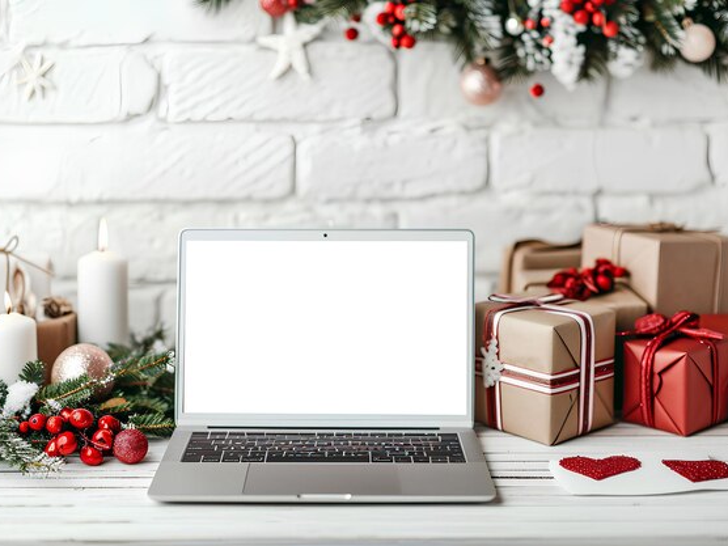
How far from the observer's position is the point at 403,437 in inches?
41.6

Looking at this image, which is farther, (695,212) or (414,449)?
(695,212)

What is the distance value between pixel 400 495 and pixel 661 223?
62cm

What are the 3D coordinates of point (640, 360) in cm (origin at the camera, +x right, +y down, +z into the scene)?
(35, 11, 111)

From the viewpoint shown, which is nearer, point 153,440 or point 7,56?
point 153,440

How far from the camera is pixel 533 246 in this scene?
133 centimetres

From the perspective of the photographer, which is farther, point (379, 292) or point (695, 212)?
point (695, 212)

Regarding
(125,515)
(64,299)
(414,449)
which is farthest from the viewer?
(64,299)

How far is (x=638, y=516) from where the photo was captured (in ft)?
2.85

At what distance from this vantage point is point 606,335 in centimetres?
112

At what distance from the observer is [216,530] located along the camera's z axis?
0.83 metres

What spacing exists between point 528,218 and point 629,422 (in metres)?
0.39

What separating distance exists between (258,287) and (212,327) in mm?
77

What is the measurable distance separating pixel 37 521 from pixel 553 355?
0.60 metres

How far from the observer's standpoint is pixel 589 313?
1.10 m

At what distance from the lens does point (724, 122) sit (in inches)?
55.3

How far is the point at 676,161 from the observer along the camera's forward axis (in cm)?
141

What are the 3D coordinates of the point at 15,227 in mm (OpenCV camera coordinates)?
(-556, -73, 1373)

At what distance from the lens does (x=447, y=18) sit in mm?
1298

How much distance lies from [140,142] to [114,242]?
0.54 feet

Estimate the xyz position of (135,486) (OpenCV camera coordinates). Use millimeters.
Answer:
(-247, 231, 933)

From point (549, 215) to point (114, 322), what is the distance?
27.5 inches

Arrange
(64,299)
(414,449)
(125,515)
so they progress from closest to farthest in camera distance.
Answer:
1. (125,515)
2. (414,449)
3. (64,299)
